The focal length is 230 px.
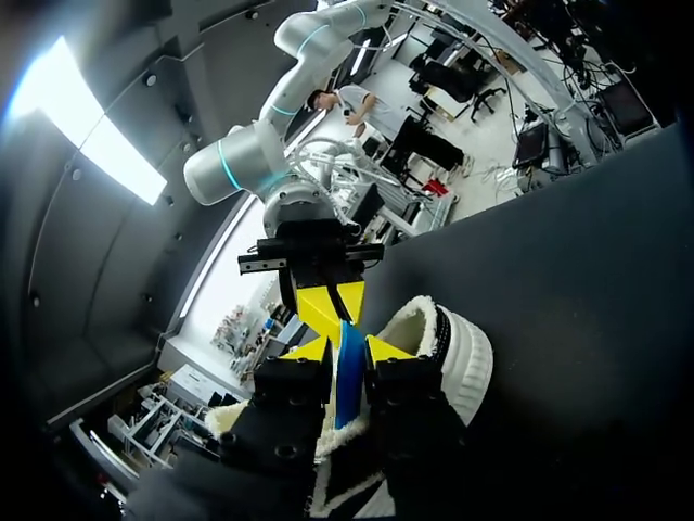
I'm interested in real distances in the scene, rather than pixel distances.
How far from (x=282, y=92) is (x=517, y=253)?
59.7 centimetres

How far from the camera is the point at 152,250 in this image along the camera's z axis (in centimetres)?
283.3

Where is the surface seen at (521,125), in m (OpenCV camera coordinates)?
(0.854, -0.647, 0.759)

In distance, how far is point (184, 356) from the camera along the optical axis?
3.24 m

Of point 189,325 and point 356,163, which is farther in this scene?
point 189,325

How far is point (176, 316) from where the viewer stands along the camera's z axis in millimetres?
3451

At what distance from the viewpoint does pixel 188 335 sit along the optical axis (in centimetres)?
360.0

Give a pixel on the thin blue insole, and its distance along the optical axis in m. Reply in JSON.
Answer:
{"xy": [349, 379], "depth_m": 0.093}

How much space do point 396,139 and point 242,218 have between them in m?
3.38

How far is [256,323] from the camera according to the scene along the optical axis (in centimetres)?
400.8

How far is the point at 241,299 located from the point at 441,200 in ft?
12.60

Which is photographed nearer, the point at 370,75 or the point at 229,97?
the point at 229,97

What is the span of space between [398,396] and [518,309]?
97 millimetres

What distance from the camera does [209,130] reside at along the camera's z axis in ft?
8.06

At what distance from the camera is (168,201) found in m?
2.75

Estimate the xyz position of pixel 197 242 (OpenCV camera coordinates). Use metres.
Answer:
(-2.834, -0.242, 3.628)

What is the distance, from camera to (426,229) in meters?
1.67

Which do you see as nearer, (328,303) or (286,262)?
(328,303)
